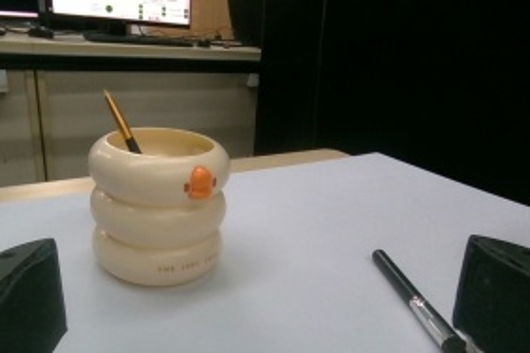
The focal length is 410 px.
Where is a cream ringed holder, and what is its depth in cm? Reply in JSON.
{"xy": [160, 209], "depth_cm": 27.2}
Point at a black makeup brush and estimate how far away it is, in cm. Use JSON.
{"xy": [427, 312], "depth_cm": 28.8}
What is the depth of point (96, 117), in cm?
151.0
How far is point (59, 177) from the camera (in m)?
1.517
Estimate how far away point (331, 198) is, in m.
0.493
